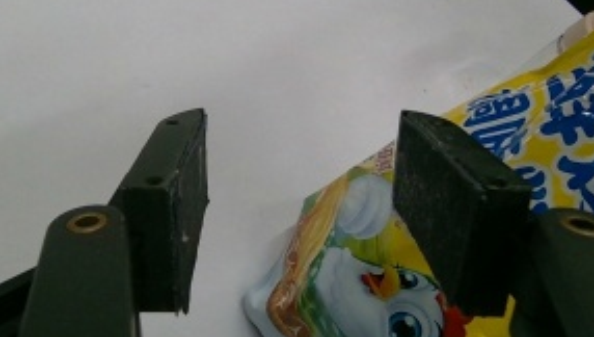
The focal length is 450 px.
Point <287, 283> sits 18.2 cm from the camera.
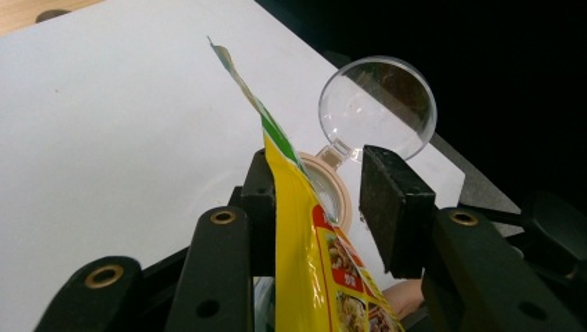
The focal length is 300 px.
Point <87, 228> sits 23.7 cm from the camera.
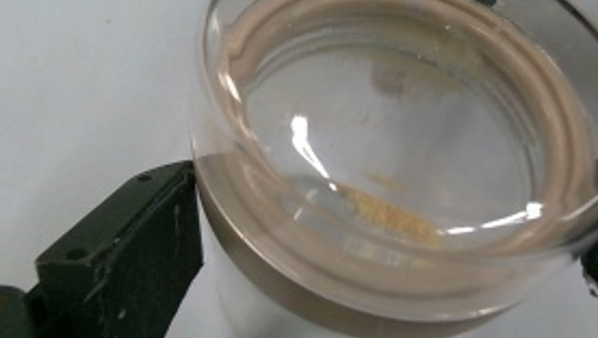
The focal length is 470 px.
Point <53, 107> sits 19.6 cm from the camera.
